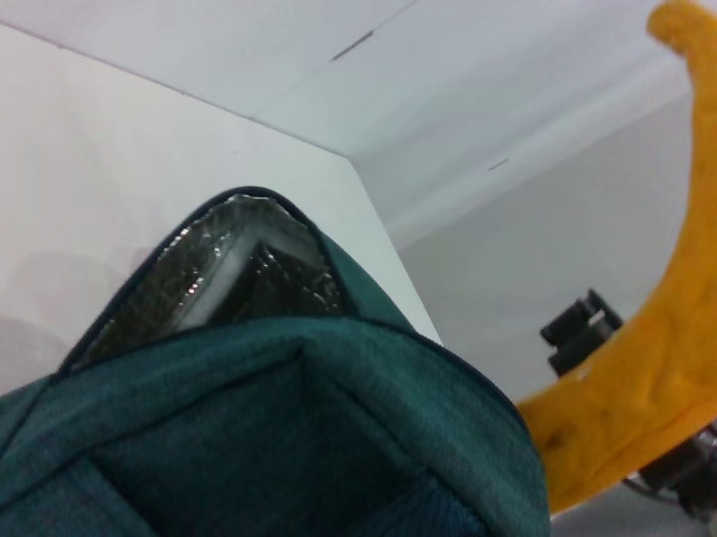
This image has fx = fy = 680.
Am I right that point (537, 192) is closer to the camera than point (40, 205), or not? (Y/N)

N.

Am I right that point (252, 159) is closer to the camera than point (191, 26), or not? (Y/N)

N.

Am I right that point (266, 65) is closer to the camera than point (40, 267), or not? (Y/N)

N.

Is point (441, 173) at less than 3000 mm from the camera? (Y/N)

Y.

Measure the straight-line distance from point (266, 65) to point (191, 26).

Roughly 100 mm.

